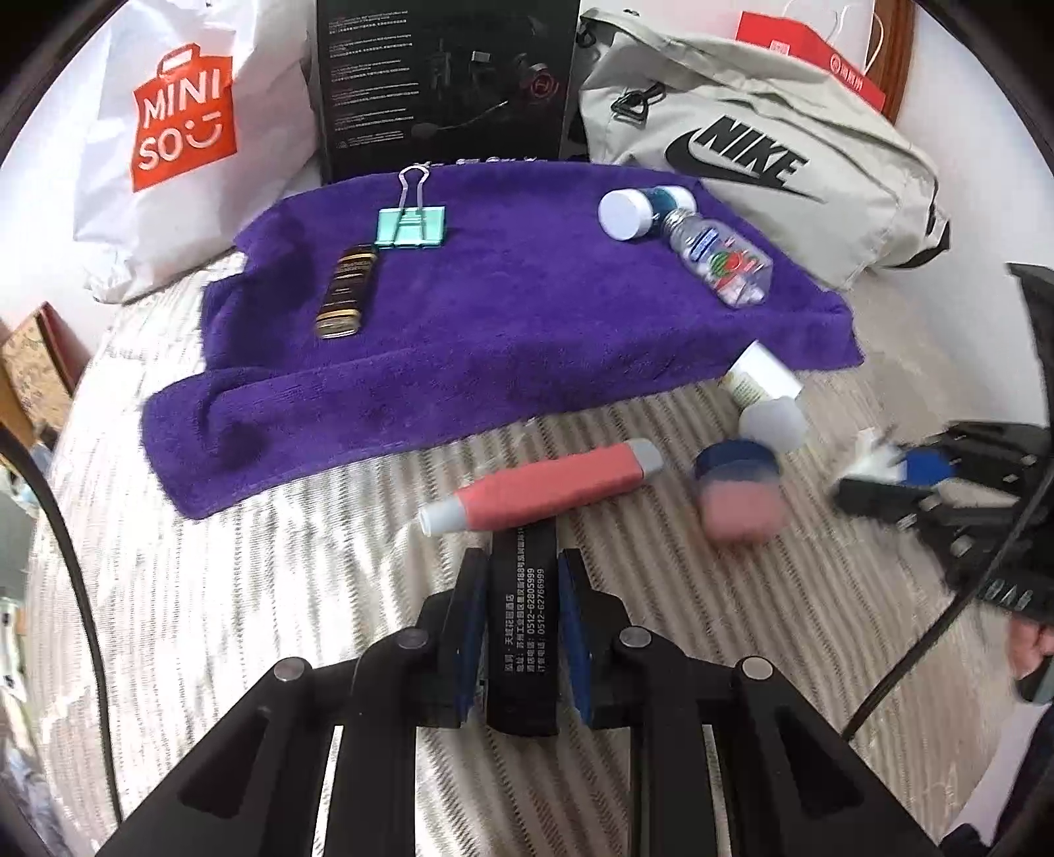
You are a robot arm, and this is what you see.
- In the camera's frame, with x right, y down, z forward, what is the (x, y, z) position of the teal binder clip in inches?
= (-2.6, -5.6, 8.4)
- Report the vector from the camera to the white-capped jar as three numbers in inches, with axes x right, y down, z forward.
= (3.0, -6.3, 8.6)
